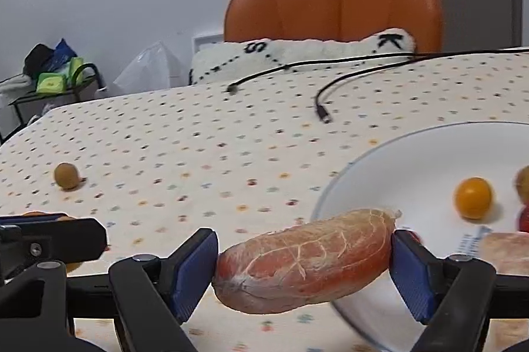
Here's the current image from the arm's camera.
I'd like to know which is nearer the camera: the round white ceramic plate located at (414, 172) or the peeled pink pomelo segment located at (323, 260). Reply in plain English.
The peeled pink pomelo segment is closest.
How much does the peeled pink pomelo segment located at (323, 260) measure along its longest side in m? Reply in plain English.
About 0.05 meters.
